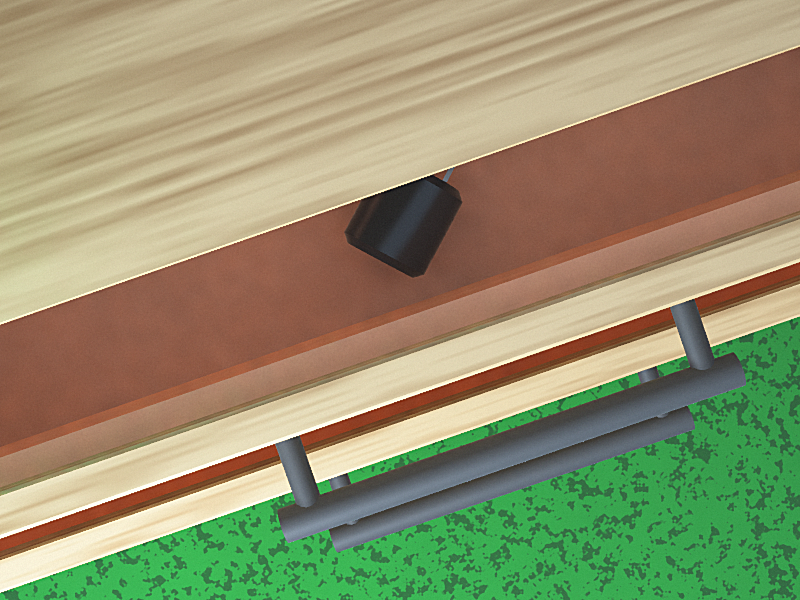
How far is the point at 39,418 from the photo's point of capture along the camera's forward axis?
45.5 centimetres

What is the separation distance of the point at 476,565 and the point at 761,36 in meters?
0.412

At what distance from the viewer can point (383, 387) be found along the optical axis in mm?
356

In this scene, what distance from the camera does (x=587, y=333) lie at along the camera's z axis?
1.169 feet

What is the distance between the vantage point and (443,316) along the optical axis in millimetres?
374

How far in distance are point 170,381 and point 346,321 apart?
64 mm

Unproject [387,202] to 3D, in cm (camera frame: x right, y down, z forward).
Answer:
(-0.4, -3.1, 42.1)

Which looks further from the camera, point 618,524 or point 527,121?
point 618,524

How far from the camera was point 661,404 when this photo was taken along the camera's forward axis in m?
0.401

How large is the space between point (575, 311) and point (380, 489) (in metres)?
0.089

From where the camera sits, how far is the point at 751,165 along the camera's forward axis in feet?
1.486

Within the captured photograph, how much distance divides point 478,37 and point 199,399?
12.8cm

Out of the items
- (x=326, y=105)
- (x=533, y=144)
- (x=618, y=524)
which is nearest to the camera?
(x=326, y=105)

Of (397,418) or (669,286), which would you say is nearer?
(669,286)

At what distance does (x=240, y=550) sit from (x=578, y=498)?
0.180m

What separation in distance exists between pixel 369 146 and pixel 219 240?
0.046m

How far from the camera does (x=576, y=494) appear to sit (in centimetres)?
69.3

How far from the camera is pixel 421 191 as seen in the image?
419 mm

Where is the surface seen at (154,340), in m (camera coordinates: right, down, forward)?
(-0.085, 0.014, 0.455)

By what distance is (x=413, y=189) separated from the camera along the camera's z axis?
0.419m

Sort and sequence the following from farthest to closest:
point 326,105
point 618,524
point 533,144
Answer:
point 618,524, point 533,144, point 326,105

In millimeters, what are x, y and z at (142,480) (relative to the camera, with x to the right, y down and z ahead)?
(-70, 49, 357)
